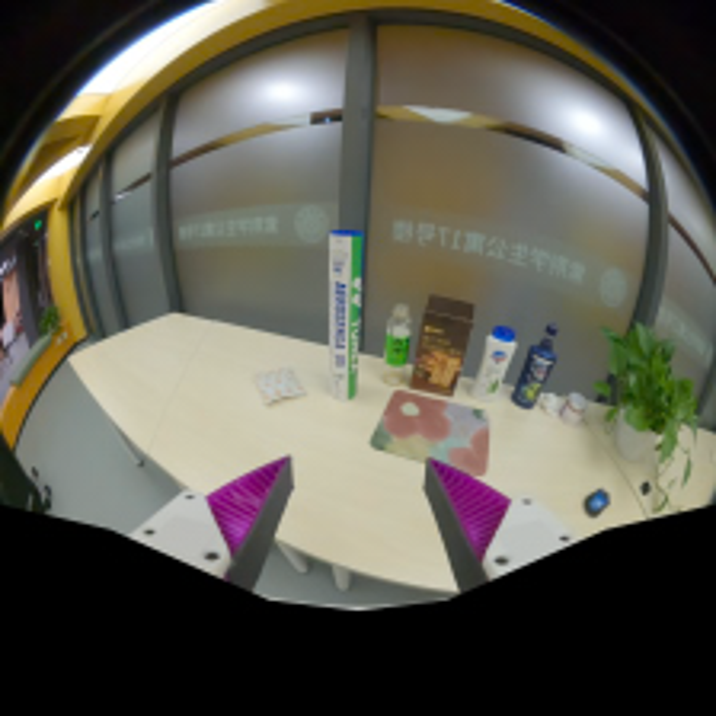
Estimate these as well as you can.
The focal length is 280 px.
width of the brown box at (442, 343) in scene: 4.2 in
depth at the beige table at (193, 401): 25.0 in
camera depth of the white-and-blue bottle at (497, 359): 24.3 in
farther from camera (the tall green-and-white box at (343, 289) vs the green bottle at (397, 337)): The green bottle
